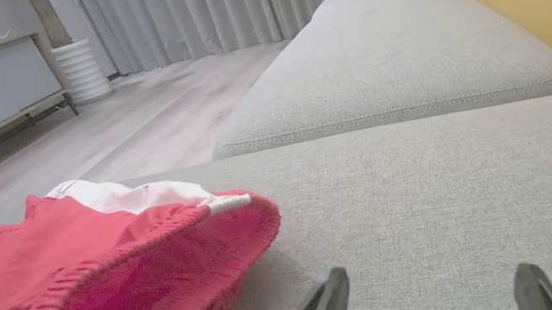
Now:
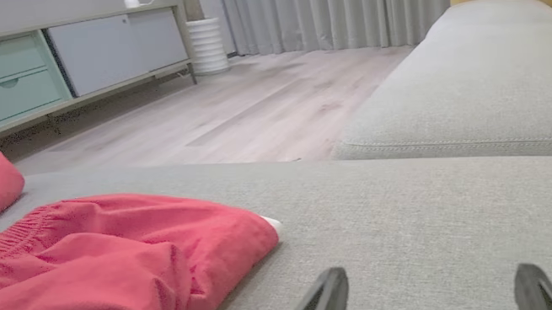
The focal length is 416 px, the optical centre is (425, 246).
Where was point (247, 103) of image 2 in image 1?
[137, 124]
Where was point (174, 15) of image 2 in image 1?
[35, 44]
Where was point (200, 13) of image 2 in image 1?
[67, 37]
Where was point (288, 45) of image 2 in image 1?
[173, 55]
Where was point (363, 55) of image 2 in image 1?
[256, 53]
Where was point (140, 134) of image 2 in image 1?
[22, 179]
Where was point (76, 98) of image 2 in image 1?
out of view
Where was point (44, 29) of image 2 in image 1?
out of view
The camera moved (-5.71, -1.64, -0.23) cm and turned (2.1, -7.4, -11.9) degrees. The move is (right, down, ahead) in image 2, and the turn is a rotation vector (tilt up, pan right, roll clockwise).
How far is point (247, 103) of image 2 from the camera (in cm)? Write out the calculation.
Match in image 1: (137, 124)
Lens distortion: small
With the camera's turn undone = (137, 124) rotated by (-2.1, 7.4, 11.9) degrees = (239, 102)
Shift in x = 239 − 247 = -8 px, too small to triangulate
Estimated depth ≈ 224.3 cm
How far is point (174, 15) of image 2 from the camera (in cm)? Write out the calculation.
Match in image 1: (35, 44)
Lens distortion: too large to triangulate
Estimated depth ≈ 257.7 cm
